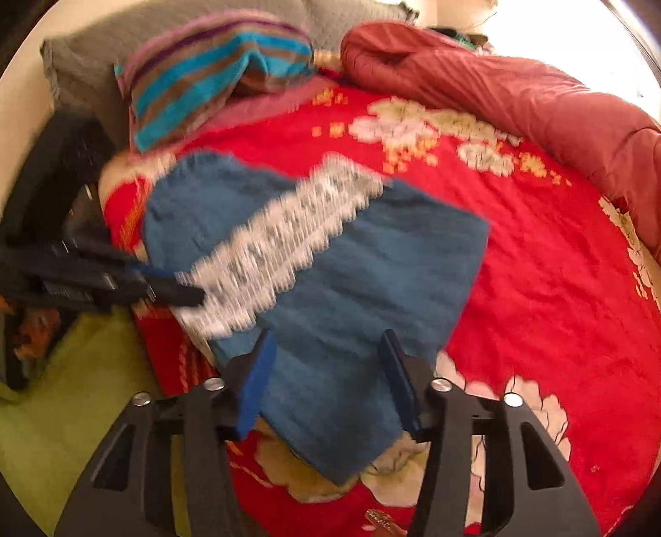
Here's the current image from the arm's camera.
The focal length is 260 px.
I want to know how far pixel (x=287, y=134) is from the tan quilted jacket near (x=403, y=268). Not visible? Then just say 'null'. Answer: null
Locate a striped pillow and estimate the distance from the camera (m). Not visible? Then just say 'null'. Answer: (x=214, y=77), 0.431 m
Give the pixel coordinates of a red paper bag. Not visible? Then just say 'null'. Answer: null
